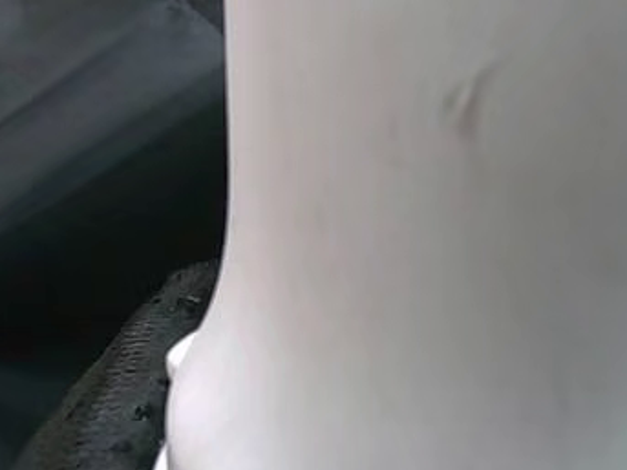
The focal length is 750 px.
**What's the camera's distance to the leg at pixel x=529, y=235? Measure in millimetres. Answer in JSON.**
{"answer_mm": 54}

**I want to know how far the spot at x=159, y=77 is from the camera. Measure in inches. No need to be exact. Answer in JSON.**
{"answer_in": 10}

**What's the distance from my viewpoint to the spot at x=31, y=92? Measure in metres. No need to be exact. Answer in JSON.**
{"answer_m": 0.28}

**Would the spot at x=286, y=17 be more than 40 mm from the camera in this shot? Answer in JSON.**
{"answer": true}

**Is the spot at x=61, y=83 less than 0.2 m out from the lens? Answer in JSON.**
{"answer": false}

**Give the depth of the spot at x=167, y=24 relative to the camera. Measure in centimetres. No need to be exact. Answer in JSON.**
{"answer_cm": 27}

